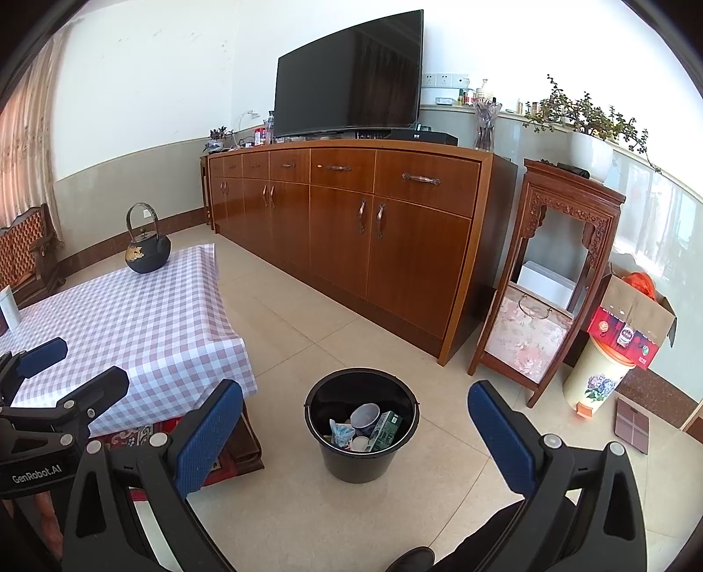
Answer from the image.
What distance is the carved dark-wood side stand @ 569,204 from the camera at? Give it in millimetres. 510mm
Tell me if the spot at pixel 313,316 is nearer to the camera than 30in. No
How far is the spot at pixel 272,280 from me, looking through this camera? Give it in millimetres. 1507mm
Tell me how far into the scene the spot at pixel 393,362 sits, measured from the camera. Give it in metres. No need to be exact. 1.00m
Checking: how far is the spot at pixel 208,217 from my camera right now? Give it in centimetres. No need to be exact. 241cm
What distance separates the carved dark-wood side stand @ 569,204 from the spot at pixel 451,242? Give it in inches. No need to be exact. 15in
